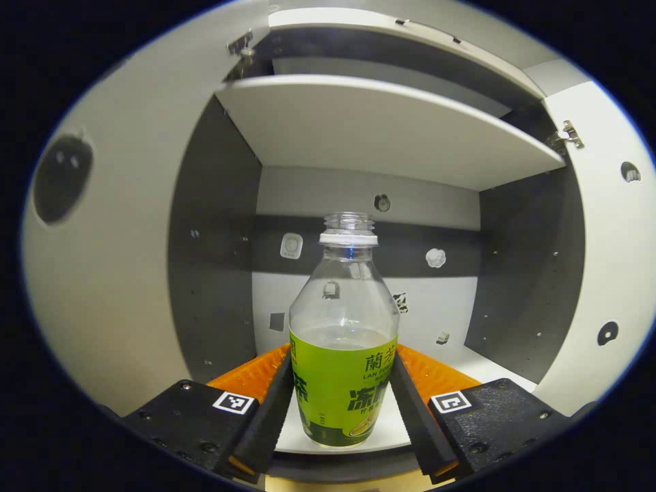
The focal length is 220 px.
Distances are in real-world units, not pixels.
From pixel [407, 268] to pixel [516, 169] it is 29.1 centimetres.
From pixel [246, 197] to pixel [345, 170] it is 17.8 centimetres.
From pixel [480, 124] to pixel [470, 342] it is 48.0 centimetres.
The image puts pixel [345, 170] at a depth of 36.3 centimetres.
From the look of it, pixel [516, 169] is 23.9 centimetres from the camera.
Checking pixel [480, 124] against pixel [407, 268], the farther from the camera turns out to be pixel [407, 268].
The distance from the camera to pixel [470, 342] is 37.1 centimetres.
